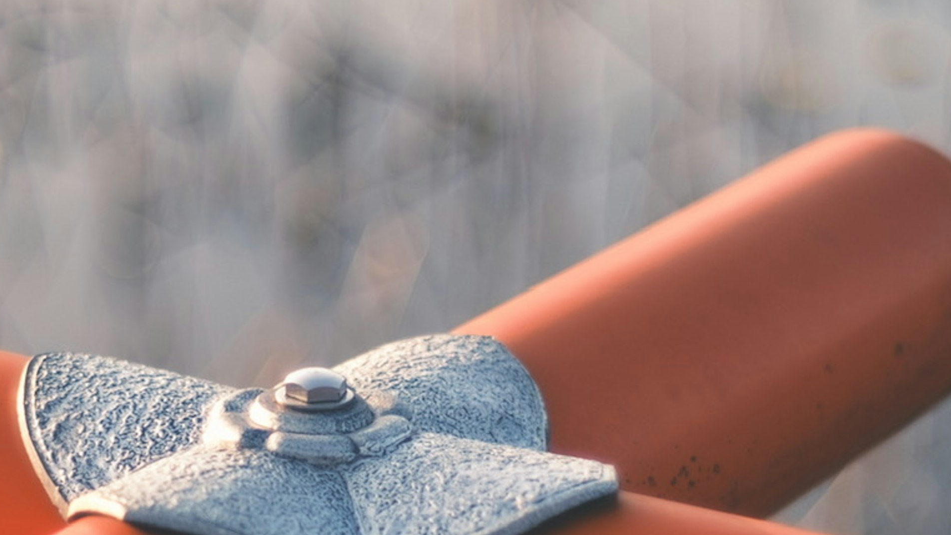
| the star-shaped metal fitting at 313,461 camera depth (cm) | 100.0 |
